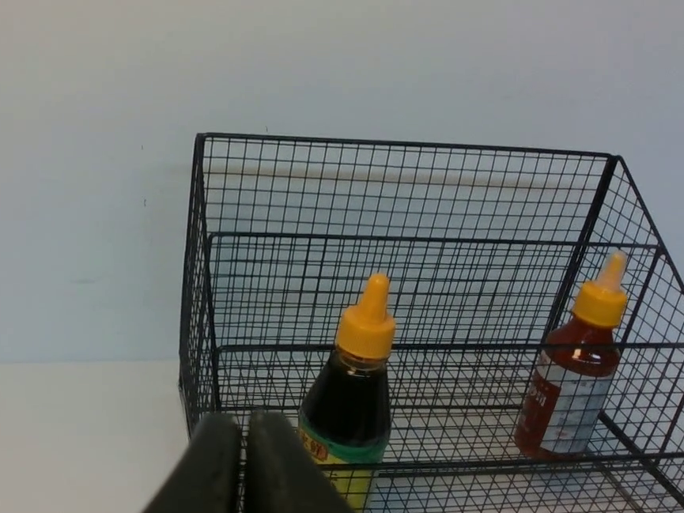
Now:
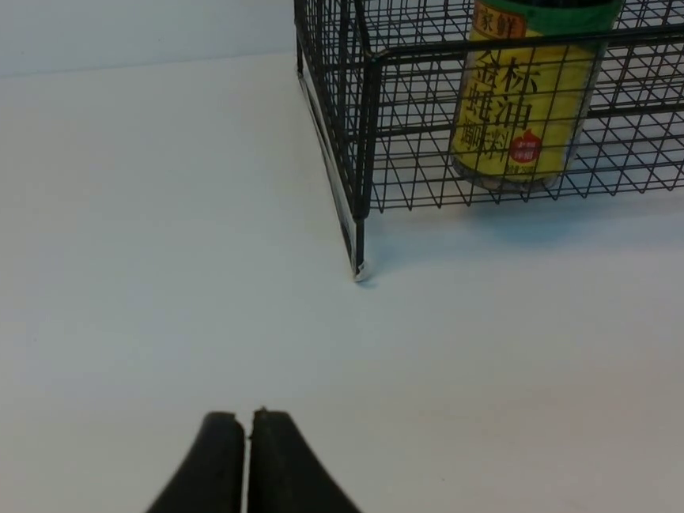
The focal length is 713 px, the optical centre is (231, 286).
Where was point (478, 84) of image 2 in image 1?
hidden
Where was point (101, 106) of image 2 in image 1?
[13, 402]
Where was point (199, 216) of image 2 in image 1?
out of view
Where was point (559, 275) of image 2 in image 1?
out of view
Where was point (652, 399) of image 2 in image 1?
out of view
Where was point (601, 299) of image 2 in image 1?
out of view
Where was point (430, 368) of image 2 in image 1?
out of view
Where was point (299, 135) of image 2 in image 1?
[175, 447]
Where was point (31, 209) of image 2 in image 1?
out of view
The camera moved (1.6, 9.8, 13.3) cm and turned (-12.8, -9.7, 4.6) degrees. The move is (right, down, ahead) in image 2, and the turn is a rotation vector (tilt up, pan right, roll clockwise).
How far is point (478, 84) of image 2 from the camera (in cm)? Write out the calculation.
Match in image 1: hidden, so can't triangulate
Estimated depth ≈ 30.6 cm
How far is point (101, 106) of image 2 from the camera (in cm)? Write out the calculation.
Match in image 1: (13, 402)
Lens distortion: small
Without the rotation = (13, 402) rotated by (12.8, 9.7, -4.6) degrees = (145, 252)
Disparity in y = 252 - 106 = 146 px
Pixels from centre = 252 - 286 = -34 px
Depth = (focal length · move down - pixels from centre · move ahead) / disparity = (713 · 9.8 - (-34) · 13.3) / 146 = (6987.4 - (-452.2)) / 146 = 7439.6 / 146 = 51.0 cm
